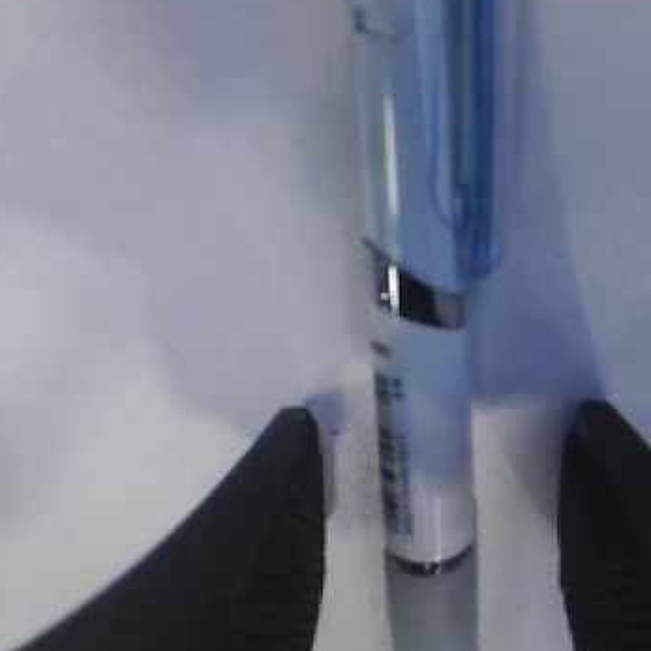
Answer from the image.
the blue-capped white pen lateral position vs fingertips (millimetres; positive means right) ... -1
lens-to-blue-capped white pen distance (millimetres) ... 100
